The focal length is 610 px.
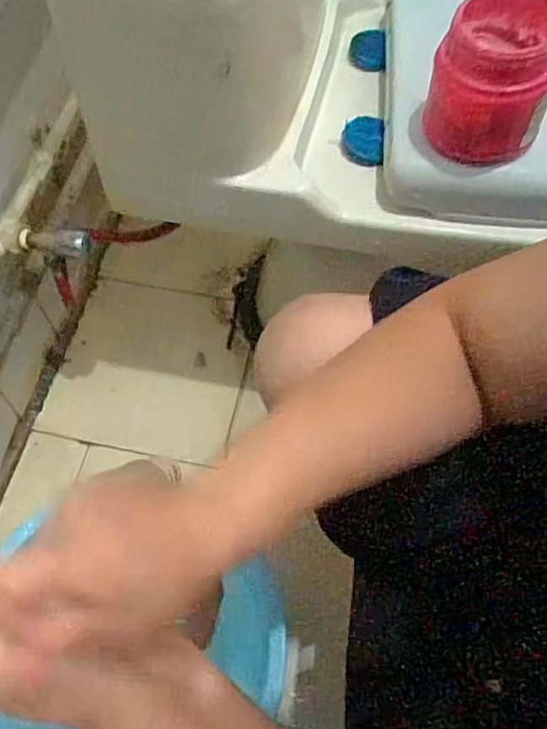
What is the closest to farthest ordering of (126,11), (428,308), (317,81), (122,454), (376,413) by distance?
(376,413)
(428,308)
(126,11)
(317,81)
(122,454)

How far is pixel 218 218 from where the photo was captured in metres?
0.614

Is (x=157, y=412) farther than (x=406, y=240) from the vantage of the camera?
Yes

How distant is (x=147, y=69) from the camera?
50.5cm

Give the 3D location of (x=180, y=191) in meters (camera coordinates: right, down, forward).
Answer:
(-0.092, -0.171, 0.606)

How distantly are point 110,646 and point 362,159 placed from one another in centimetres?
52.3

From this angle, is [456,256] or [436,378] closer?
[436,378]

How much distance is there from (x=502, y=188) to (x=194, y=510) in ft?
1.417

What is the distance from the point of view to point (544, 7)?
0.492 m

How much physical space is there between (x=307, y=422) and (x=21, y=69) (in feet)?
2.130

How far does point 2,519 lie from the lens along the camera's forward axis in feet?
2.757

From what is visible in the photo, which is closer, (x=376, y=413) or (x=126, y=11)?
(x=376, y=413)

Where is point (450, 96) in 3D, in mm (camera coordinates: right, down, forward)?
(145, -220, 509)

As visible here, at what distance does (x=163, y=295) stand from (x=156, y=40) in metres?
0.589

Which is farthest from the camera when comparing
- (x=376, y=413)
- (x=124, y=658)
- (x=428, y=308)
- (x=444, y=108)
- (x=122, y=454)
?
(x=122, y=454)

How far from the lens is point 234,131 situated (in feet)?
1.867

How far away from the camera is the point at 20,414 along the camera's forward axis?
0.917 m

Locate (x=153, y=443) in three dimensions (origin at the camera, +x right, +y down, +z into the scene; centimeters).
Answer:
(-18.6, 12.2, 94.3)

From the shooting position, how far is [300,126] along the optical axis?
631mm

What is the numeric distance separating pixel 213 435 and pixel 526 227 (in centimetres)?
54.3

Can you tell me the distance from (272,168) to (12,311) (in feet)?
1.315

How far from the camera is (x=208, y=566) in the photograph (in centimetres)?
29.7

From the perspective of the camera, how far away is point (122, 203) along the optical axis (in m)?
0.631
